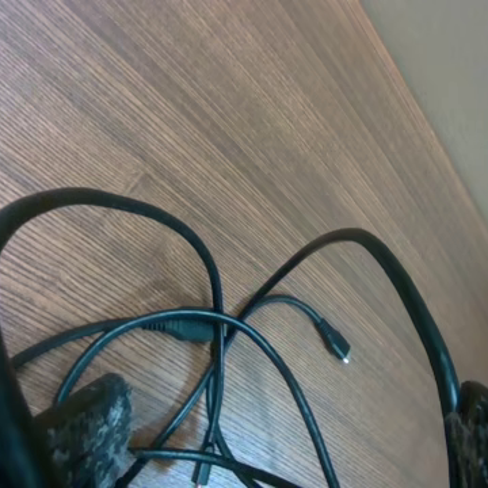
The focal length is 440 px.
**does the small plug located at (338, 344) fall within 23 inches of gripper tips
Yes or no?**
Yes

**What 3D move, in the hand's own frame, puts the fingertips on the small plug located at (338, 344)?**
1.3 inches right, 6.3 inches down, 8.6 inches forward

